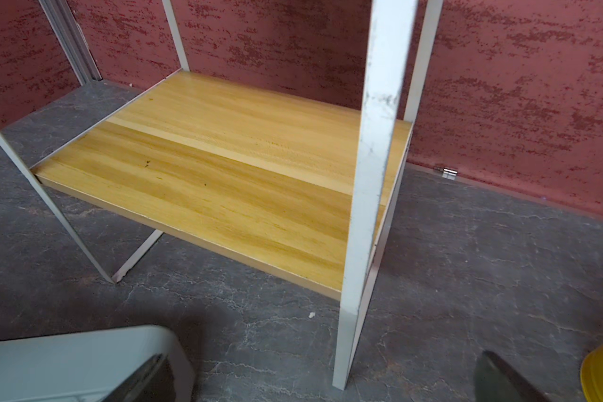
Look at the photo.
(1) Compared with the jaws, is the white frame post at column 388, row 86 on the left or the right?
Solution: right
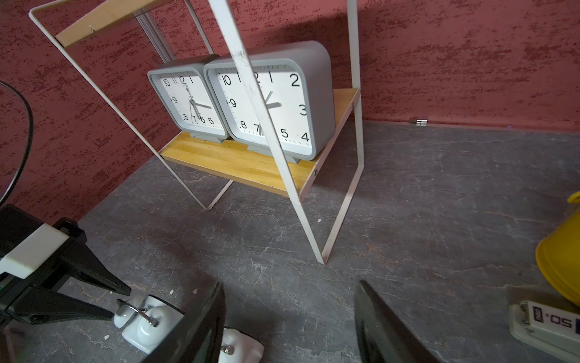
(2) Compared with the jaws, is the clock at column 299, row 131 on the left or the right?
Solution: right
